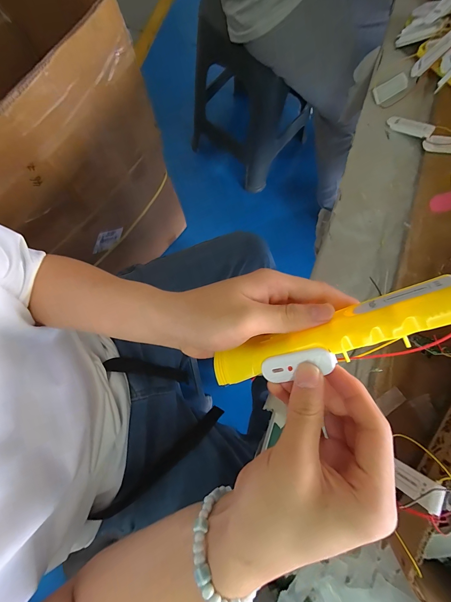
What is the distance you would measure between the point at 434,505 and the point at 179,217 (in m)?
0.915

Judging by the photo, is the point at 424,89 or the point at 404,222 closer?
the point at 404,222

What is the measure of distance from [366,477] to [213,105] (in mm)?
1360

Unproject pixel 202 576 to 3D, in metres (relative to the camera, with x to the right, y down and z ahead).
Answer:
(-0.014, 0.164, 0.162)

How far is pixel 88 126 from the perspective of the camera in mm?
460

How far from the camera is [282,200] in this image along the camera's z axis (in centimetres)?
146.2

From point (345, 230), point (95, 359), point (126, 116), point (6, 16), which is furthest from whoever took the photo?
point (6, 16)

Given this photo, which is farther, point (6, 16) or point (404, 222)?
point (6, 16)

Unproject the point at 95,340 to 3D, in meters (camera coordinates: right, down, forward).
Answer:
(-0.192, 0.059, 0.402)

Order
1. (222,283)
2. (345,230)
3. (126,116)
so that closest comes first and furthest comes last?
1. (222,283)
2. (345,230)
3. (126,116)

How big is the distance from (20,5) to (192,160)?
740 millimetres

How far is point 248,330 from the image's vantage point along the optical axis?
0.589 feet

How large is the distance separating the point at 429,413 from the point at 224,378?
24.3 centimetres

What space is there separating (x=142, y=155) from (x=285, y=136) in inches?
26.21

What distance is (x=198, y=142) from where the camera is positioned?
122.3cm

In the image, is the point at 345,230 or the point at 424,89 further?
the point at 424,89

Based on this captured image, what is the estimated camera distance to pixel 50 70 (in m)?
0.364

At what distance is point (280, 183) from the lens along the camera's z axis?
1.453m

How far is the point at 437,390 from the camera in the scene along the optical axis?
0.294 meters

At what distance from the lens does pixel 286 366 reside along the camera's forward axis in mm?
183

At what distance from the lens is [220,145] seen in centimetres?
120.7

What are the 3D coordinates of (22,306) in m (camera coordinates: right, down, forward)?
(-0.210, 0.005, 0.280)
